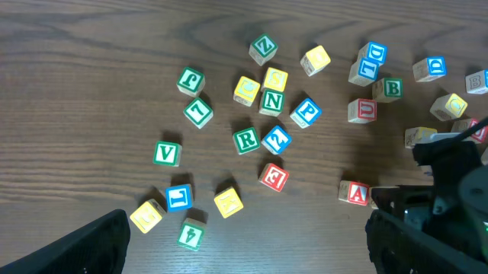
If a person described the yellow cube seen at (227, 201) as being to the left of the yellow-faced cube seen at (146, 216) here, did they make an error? Yes
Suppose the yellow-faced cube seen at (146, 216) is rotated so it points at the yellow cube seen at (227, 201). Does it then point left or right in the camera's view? Right
